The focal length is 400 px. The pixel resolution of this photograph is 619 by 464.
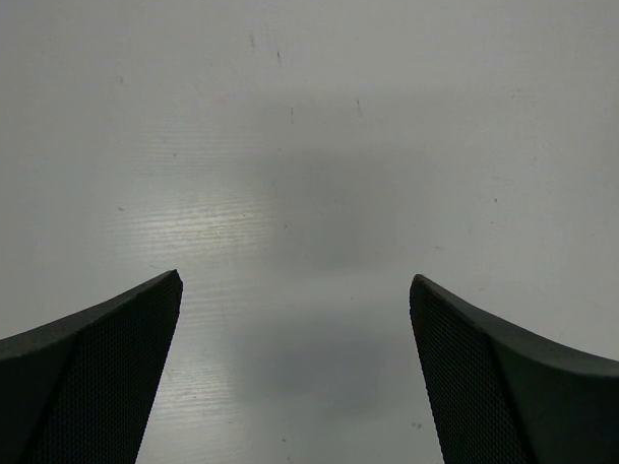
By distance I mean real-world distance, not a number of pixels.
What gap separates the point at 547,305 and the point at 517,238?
7.0 centimetres

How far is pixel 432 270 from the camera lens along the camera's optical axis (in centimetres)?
36.8

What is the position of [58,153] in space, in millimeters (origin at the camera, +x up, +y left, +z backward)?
(67, 213, -334)

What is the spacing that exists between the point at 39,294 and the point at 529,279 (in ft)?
1.43

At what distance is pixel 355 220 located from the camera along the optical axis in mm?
363

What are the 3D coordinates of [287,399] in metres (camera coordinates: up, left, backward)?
(-0.144, 0.019, -0.340)

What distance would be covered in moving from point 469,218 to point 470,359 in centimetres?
31.1

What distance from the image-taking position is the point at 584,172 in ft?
1.31

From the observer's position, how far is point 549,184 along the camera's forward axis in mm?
392

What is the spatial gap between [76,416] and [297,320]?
10.58 inches

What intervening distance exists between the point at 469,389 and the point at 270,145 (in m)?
0.30

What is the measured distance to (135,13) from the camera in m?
0.35

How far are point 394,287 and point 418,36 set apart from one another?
0.25 meters

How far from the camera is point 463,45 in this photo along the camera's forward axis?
395 mm

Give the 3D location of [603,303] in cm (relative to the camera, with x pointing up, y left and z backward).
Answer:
(-7.0, -28.9, -38.8)

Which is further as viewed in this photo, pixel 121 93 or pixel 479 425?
pixel 121 93

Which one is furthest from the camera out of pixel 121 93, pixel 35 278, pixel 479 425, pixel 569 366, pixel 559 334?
pixel 559 334

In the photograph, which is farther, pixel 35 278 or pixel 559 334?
pixel 559 334

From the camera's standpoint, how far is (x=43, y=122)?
335 millimetres

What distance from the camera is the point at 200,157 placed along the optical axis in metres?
0.35

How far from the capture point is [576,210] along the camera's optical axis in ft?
1.29

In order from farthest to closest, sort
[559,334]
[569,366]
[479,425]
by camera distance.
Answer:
[559,334], [479,425], [569,366]

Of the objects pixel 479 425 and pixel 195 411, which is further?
pixel 195 411
